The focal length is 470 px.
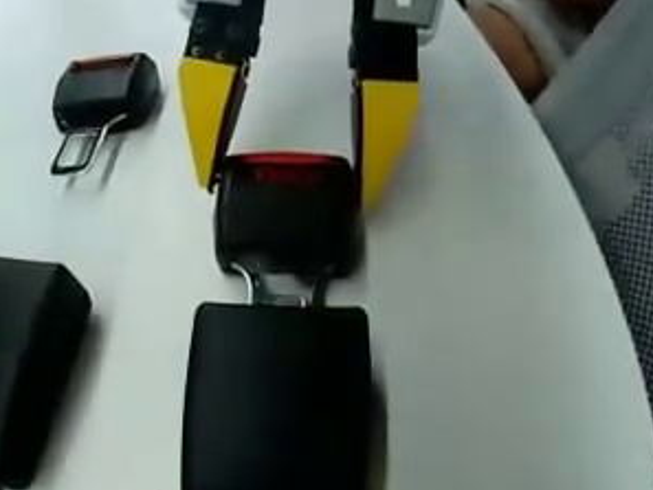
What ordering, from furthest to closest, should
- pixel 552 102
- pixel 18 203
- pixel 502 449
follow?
pixel 552 102 → pixel 18 203 → pixel 502 449

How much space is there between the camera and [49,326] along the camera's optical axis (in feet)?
0.42

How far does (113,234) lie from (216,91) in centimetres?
7.4

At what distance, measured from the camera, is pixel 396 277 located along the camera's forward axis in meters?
0.18

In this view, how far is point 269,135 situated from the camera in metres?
0.22

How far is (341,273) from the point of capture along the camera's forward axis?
0.577ft

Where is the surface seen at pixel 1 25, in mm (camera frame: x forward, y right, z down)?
(313, -285, -209)

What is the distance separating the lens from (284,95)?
244mm

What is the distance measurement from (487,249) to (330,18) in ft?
0.69

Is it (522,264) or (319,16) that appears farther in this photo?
(319,16)

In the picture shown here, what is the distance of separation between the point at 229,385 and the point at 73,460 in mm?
65

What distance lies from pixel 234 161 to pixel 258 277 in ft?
0.15

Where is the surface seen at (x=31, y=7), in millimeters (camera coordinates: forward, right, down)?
(333, -266, -232)

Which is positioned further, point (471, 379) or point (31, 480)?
point (471, 379)

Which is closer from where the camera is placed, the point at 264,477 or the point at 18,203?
the point at 264,477

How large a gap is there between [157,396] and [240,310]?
0.05m

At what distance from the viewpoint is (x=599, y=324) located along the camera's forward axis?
0.575ft

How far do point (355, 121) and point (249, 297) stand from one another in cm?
7.7

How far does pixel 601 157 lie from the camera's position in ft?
0.77

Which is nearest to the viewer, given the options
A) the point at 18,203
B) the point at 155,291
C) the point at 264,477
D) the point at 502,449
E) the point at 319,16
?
the point at 264,477

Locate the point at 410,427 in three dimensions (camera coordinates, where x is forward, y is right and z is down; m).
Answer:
(0.145, 0.029, 0.060)

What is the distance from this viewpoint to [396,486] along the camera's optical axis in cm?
13.2

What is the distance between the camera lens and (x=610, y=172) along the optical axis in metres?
0.23
